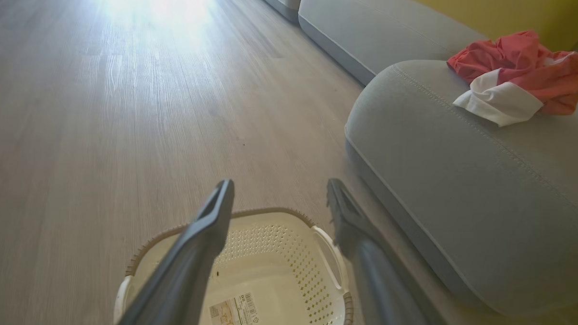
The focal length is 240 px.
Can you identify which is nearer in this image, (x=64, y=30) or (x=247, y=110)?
(x=247, y=110)

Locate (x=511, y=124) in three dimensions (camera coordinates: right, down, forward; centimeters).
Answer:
(39.4, -6.7, 40.2)

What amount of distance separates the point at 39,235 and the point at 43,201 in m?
0.09

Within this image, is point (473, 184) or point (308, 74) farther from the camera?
point (308, 74)

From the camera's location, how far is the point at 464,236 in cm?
43.9

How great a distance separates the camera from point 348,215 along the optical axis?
0.274ft

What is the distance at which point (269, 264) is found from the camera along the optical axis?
0.50 meters

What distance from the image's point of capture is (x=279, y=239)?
0.48 metres

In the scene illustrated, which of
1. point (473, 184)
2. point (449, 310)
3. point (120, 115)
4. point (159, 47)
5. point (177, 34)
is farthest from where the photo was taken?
point (177, 34)

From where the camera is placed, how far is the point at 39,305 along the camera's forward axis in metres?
0.38

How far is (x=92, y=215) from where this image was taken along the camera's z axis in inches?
19.83

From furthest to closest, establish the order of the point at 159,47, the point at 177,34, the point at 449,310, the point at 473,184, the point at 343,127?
1. the point at 177,34
2. the point at 159,47
3. the point at 343,127
4. the point at 449,310
5. the point at 473,184

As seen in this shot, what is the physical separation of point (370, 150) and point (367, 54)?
69.8 centimetres

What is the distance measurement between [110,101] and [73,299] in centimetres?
61.0

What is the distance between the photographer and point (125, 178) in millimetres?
580

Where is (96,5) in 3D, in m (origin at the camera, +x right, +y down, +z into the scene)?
(-1.112, -0.908, 1.269)

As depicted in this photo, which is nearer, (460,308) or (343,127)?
(460,308)

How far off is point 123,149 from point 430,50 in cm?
107.7

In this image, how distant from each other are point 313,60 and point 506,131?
3.620 ft

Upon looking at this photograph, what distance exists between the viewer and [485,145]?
0.40m

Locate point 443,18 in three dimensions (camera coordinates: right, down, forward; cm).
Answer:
(77.3, -72.1, 112.9)

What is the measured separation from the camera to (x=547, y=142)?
1.227 feet

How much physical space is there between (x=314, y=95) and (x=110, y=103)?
0.78 metres
